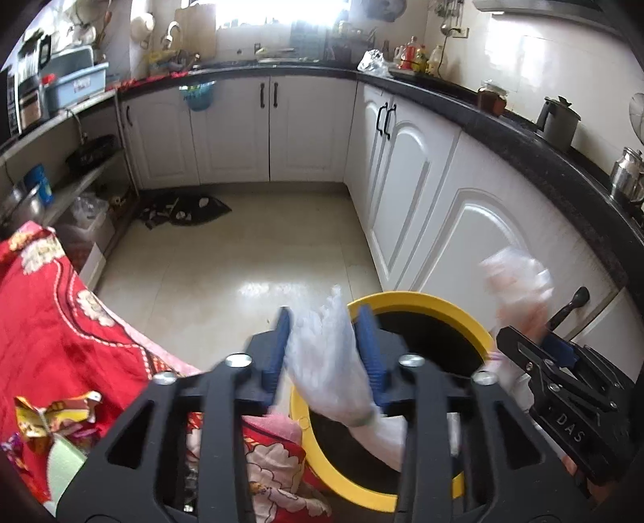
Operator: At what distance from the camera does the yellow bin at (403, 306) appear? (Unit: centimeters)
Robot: 30.1 cm.
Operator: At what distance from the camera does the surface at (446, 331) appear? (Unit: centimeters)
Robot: 30.0 cm.
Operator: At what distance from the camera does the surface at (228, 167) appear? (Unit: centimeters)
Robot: 121.3 cm.
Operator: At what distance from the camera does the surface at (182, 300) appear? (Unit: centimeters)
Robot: 83.8 cm.
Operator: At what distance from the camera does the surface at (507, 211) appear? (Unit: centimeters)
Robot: 29.0 cm.
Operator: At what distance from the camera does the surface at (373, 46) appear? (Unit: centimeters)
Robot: 110.7 cm.
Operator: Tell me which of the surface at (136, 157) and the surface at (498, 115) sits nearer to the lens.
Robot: The surface at (498, 115).
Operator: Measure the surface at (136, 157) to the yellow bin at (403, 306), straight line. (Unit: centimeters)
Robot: 151.4 cm.
